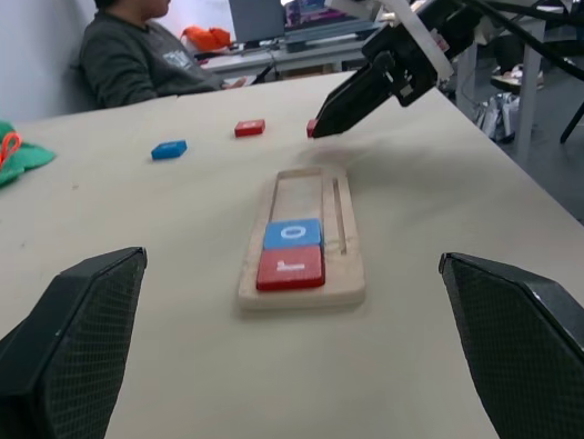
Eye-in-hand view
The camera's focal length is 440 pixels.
the red tile seen at (285, 269) width across - 1.2 inches
the red tile seen at (285, 269) z-depth - 8.1 inches
the blue block seen at (283, 235) distance from viewpoint - 9.2 inches
